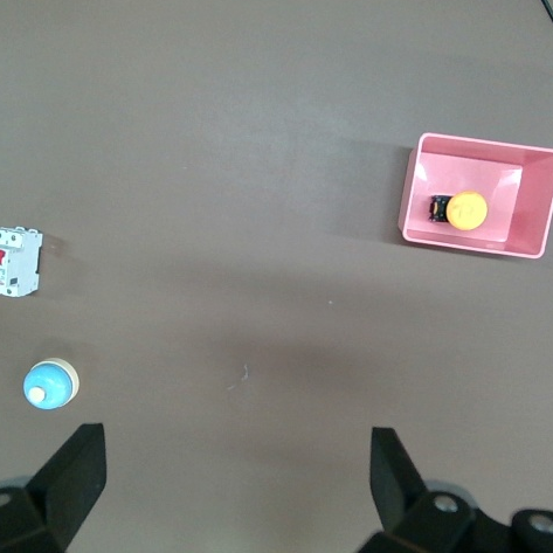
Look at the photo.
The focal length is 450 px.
Query: Which edge of the photo, right or left, is the pink tray at [517, 178] farther from?
1) left
2) right
Result: 1
Query: In standard image coordinates, is the x value of the pink tray at [517, 178] less than half the image width?
1) no
2) yes
Result: 1
